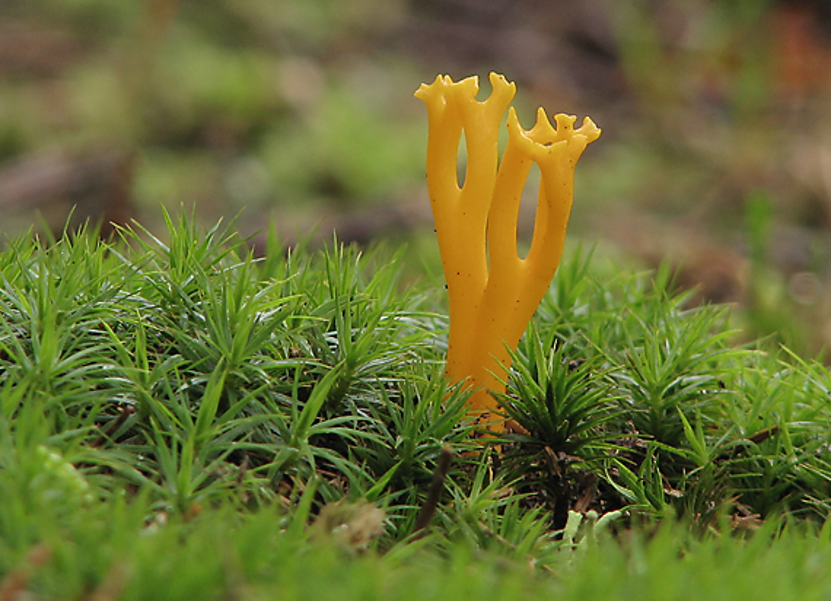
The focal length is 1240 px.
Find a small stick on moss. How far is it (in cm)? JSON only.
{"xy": [435, 490], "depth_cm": 16.1}
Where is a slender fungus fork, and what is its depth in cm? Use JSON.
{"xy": [492, 222], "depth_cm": 18.8}
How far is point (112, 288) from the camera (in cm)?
18.5
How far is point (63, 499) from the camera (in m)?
0.148
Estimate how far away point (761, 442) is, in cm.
19.0
